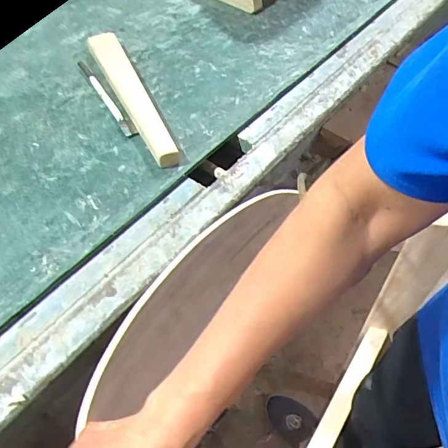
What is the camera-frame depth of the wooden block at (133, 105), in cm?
65.7
